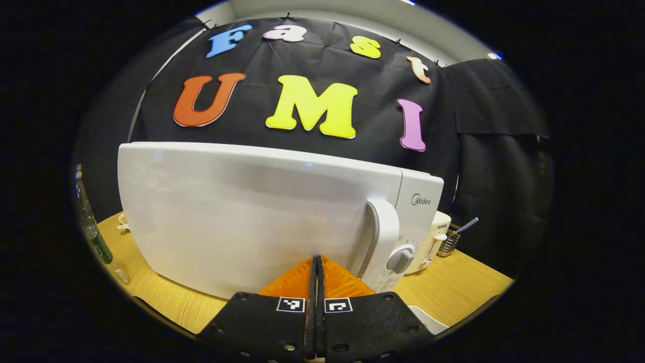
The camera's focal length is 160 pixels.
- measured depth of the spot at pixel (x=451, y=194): 67 cm
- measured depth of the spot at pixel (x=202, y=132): 45 cm
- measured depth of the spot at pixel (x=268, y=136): 53 cm
